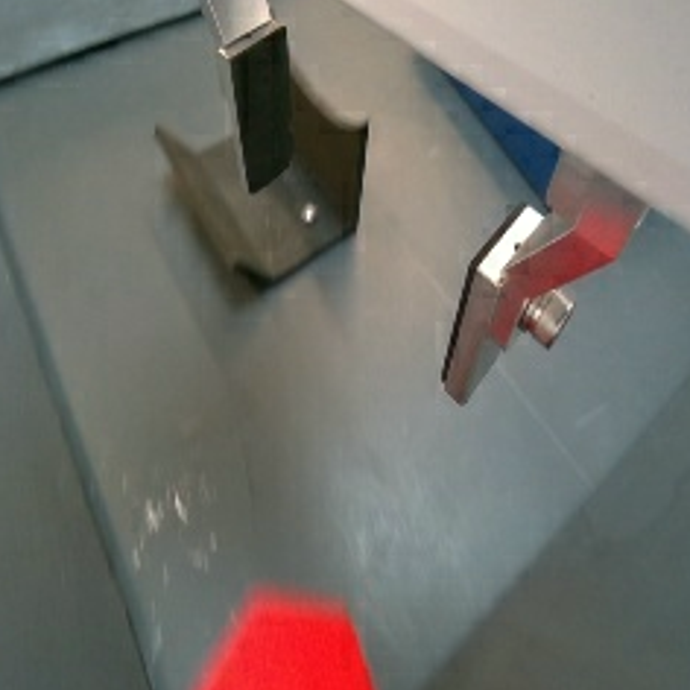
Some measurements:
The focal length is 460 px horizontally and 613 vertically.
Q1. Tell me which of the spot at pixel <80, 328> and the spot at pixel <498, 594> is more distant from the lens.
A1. spot at pixel <80, 328>

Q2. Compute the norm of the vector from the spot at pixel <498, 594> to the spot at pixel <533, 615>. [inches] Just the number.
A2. 1.0

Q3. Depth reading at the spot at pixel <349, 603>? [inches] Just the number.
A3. 9.5

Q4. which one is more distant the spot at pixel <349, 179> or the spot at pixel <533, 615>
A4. spot at pixel <349, 179>

